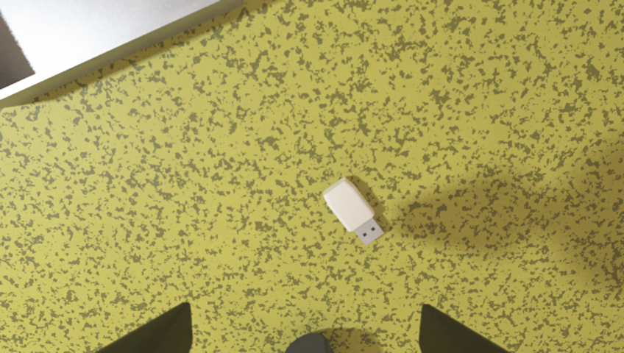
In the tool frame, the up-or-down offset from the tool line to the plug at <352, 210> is 0.5 in up.
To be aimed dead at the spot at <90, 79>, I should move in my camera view up.
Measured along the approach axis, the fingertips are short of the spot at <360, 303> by 3.4 in.
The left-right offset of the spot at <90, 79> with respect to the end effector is 4.1 in to the left.
